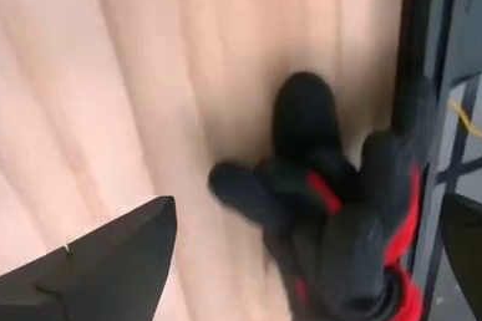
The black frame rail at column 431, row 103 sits 0.11 m from the gripper's fingertips.
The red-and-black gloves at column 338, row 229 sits 0.06 m from the gripper's fingertips.
